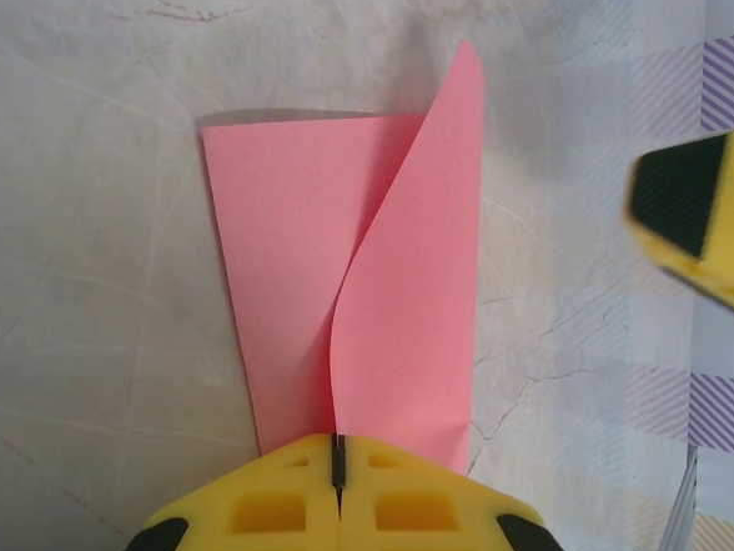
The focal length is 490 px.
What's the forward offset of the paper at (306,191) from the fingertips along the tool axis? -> 0.7 inches
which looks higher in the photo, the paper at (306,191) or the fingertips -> The paper at (306,191)
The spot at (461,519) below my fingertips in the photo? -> Yes
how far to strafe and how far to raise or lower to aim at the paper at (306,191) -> Left: 0.2 inches; up: 1.9 inches
